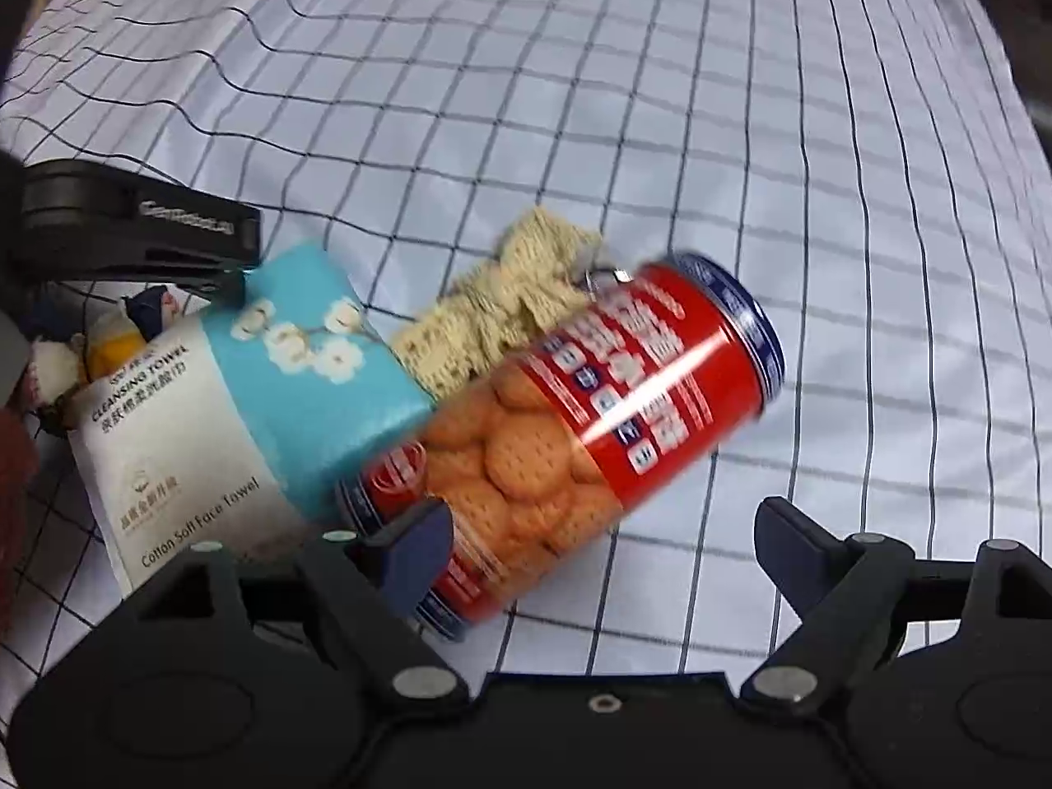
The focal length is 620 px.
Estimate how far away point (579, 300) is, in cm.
25.0
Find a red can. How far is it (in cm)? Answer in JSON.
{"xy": [585, 422], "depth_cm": 18.8}
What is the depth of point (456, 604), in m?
0.175
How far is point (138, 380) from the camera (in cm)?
19.0
